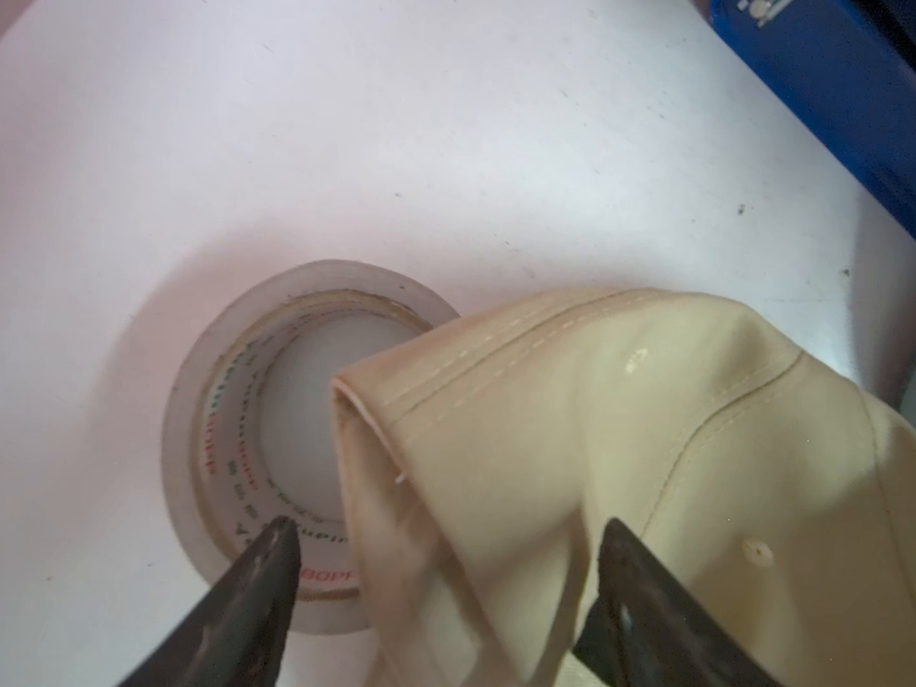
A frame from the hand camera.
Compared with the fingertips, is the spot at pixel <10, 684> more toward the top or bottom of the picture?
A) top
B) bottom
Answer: B) bottom
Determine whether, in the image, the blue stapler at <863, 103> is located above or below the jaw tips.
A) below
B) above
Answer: B) above
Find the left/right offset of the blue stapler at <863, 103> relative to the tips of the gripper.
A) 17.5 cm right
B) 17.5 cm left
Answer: A) 17.5 cm right
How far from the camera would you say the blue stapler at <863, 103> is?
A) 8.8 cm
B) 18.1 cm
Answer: B) 18.1 cm
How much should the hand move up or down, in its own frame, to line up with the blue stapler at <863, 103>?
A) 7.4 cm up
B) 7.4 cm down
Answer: A) 7.4 cm up
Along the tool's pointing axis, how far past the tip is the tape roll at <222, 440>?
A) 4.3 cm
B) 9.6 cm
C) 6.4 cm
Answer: A) 4.3 cm
